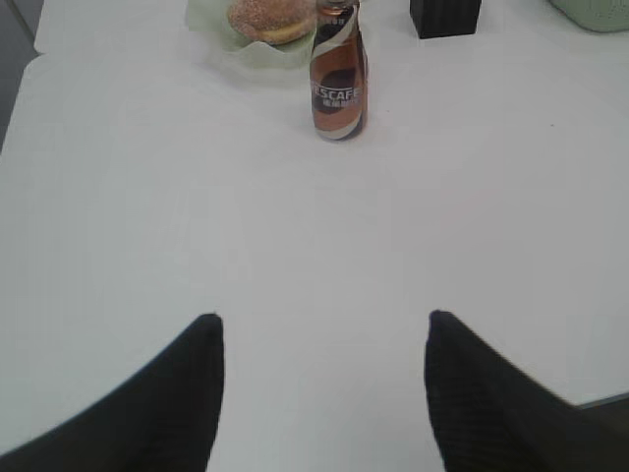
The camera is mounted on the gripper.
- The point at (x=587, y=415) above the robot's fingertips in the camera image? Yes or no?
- No
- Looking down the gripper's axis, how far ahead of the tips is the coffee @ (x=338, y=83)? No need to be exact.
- 37 centimetres
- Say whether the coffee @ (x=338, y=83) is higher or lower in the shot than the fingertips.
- Higher
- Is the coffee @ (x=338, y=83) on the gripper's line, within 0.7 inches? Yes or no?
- No
